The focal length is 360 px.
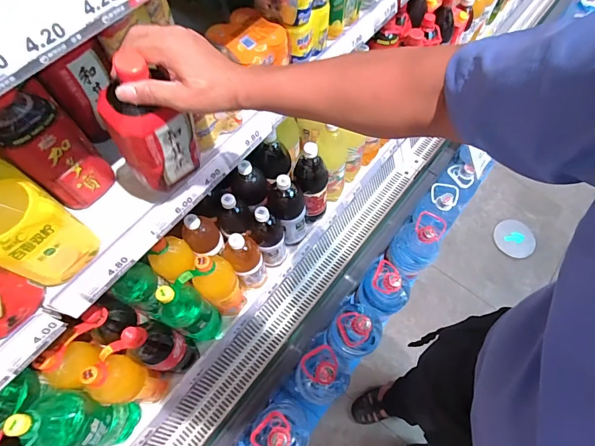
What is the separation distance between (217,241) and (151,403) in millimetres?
393

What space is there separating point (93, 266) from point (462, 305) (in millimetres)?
1254

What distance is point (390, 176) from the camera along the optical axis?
116.6 centimetres

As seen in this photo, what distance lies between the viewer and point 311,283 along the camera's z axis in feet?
3.467

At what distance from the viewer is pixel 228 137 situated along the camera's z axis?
66.3 centimetres

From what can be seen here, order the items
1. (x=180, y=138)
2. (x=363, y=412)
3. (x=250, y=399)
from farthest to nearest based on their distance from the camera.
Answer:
(x=363, y=412) > (x=250, y=399) > (x=180, y=138)

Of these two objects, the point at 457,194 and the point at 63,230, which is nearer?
the point at 63,230

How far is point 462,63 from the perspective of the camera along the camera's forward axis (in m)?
0.329

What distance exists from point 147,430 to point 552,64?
37.74 inches

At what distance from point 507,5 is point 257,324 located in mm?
1451

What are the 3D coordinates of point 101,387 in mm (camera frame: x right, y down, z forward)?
(-337, 288, 629)

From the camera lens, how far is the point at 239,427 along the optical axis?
3.056 ft

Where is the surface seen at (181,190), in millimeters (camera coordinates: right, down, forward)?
(-192, -51, 627)

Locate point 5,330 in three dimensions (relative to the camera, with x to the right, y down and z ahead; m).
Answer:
(-0.382, 0.144, 0.493)

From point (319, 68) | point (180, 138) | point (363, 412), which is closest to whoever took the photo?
point (319, 68)

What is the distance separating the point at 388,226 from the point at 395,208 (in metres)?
0.067

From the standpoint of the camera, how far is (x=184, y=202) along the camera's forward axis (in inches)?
24.80

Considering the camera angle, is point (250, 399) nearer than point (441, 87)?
No

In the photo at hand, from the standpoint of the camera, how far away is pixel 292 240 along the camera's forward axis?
3.211 ft

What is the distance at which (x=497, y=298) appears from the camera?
134.9 cm

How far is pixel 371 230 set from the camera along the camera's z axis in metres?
1.206

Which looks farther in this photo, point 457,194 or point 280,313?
point 457,194

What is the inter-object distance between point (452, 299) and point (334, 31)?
1048mm
